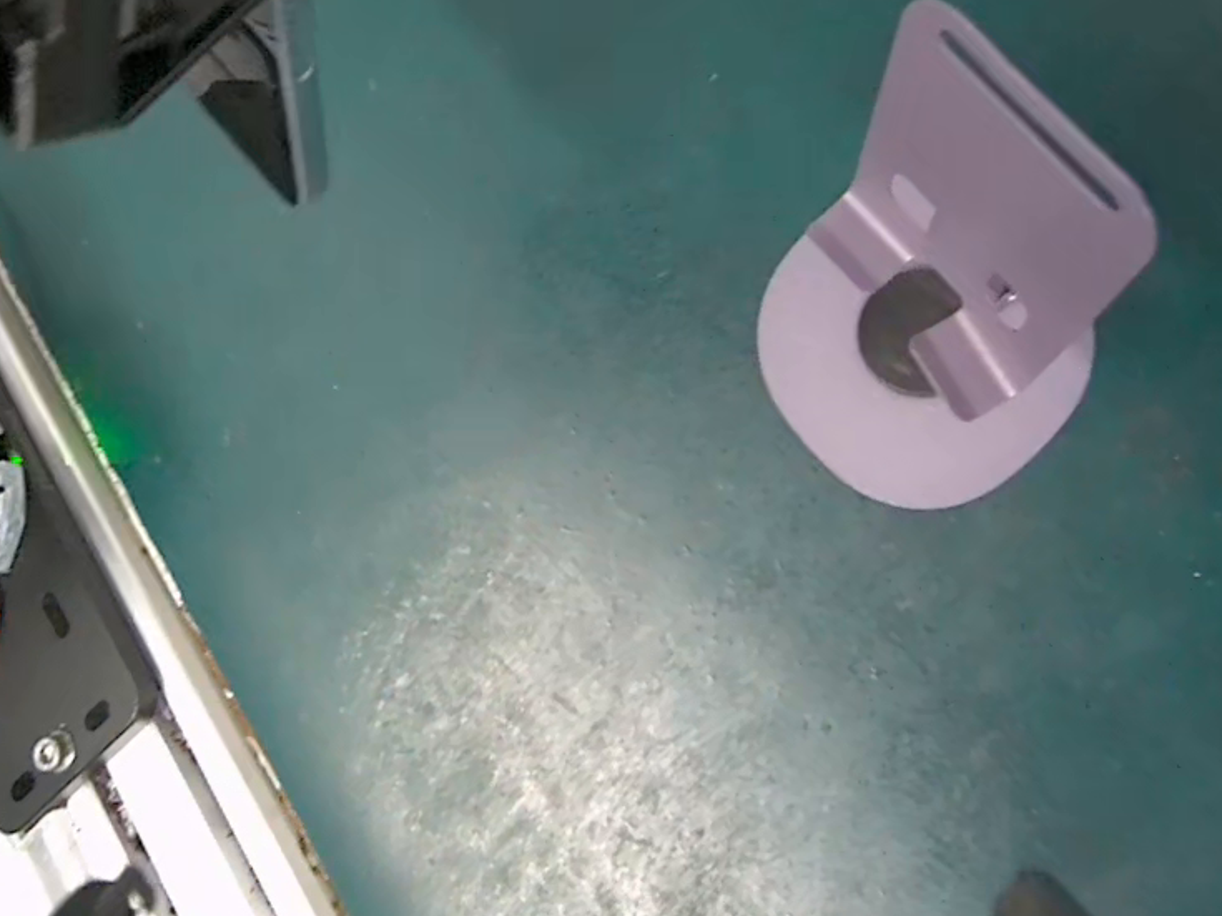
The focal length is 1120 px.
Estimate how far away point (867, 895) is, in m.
0.290
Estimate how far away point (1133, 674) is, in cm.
28.0
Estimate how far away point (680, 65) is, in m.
0.346
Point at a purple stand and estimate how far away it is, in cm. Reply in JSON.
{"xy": [956, 188], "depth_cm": 22.6}
